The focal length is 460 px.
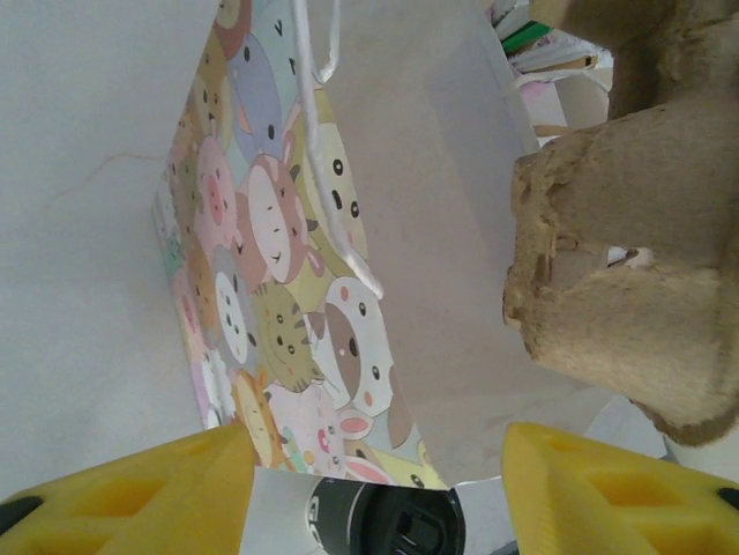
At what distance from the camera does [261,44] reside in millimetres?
165

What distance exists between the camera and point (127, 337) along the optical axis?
0.34 meters

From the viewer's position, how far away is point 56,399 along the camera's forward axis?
30.5 centimetres

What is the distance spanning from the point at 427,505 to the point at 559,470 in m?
0.26

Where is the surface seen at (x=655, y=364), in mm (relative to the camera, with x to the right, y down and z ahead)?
(64, 20, 101)

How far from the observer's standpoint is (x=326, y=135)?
14.4cm

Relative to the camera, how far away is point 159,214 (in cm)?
35.2

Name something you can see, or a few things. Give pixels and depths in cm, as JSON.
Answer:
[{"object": "paper bag", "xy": [346, 232], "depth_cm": 14.5}]

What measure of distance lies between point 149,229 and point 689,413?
37.3 centimetres

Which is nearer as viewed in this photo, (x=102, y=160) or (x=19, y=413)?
(x=19, y=413)

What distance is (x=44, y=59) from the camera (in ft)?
1.19

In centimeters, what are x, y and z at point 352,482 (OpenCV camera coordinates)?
(-1.2, 14.1, 31.1)

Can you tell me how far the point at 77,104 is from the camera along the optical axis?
365 mm

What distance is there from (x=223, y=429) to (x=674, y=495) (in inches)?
2.96

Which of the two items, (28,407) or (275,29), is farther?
(28,407)

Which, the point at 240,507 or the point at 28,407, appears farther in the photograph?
the point at 28,407

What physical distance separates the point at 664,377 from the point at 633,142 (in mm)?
52

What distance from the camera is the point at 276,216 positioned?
7.08 inches
